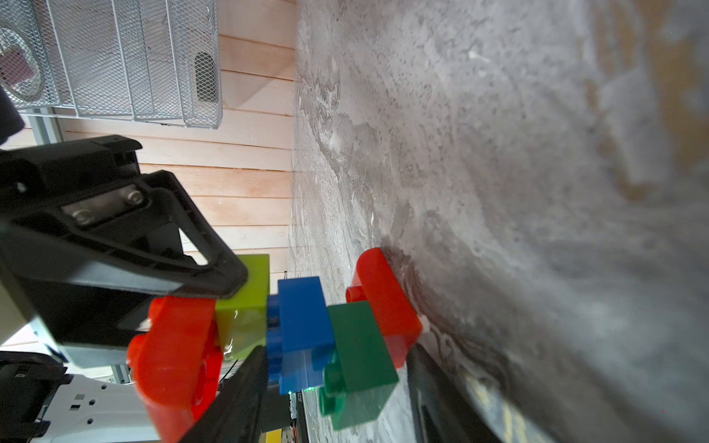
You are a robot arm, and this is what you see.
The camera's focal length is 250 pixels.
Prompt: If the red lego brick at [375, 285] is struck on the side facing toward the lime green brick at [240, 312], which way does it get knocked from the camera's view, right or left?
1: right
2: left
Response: 1

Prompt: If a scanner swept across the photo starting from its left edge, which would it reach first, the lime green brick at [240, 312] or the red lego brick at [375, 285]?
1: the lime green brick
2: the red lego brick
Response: 1

